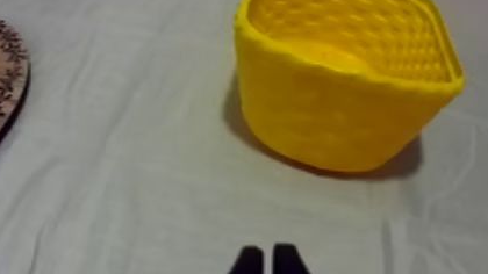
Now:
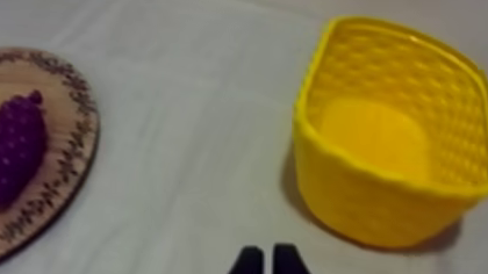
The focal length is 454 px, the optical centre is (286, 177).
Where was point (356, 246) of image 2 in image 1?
[311, 173]
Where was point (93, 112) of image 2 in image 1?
[24, 59]
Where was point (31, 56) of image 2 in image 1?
out of view
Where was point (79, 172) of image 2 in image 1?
[7, 113]
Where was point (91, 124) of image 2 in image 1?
[21, 70]
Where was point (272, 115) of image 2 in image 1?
[211, 56]
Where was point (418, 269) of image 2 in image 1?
[383, 195]
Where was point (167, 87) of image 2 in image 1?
[101, 36]
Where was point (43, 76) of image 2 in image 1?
out of view
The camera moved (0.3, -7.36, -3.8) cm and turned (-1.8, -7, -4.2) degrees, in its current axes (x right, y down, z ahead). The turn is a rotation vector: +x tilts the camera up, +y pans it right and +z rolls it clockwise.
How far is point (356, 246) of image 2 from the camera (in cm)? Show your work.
Match in image 1: (311, 173)
Lens distortion: small
Corrected for the turn = (311, 173) rotated by (1.8, 7, 4.2) degrees = (368, 162)
Shift in y = 162 − 246 = -84 px
Pixels from centre = 162 − 177 = -15 px
Depth = (focal length × move down − pixels from centre × move ahead) ÷ shift = (454 × (-7.36) − (-15) × (-3.8)) ÷ (-84) = (-3341.44 − 57) ÷ (-84) = -3398.44 ÷ (-84) = 40.5 cm
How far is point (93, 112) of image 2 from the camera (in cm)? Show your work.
Match in image 1: (24, 59)
Lens distortion: too large to triangulate
Depth ≈ 42.4 cm
